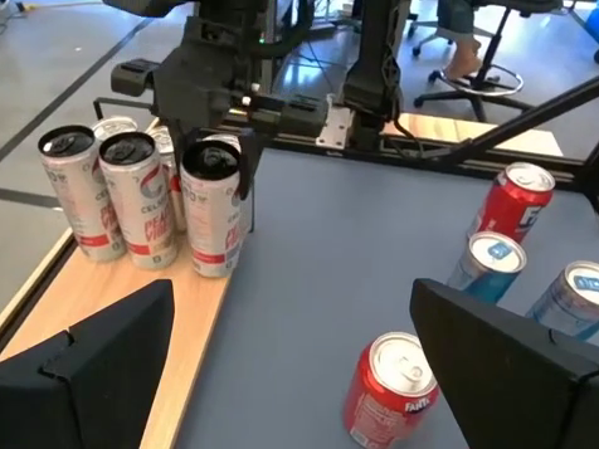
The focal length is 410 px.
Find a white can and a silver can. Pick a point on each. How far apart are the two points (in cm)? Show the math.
White can: pixel (210, 176), depth ≈ 37.4 cm
Silver can: pixel (585, 297), depth ≈ 35.9 cm
Difference across the image ≈ 35.3 cm
Depth difference = 37.4 - 35.9 = 1.5 cm
Straight-line distance = √(difference across the image² + depth difference²) = √(35.3² + 1.5²) = 35.3 cm
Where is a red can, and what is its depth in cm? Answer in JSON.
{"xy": [393, 394], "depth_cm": 30.9}
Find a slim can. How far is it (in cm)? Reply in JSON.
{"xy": [68, 145], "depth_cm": 39.9}
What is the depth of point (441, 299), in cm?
9.2
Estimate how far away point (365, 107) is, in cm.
64.2
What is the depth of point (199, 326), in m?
0.434
